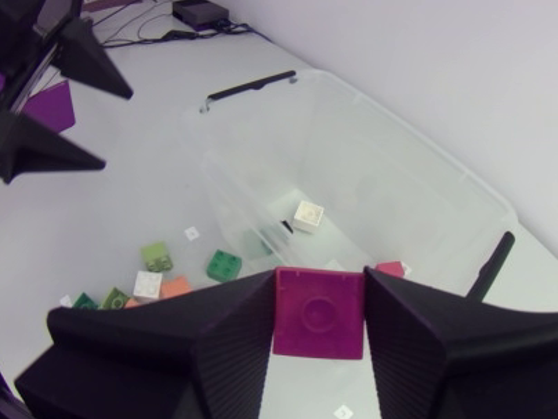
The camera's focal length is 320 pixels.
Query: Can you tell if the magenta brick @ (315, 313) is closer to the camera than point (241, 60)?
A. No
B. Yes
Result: B
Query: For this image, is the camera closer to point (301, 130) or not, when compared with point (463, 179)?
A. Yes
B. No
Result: B
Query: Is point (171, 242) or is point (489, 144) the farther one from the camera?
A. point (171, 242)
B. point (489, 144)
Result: B
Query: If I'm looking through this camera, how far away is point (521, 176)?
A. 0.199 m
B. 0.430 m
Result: B
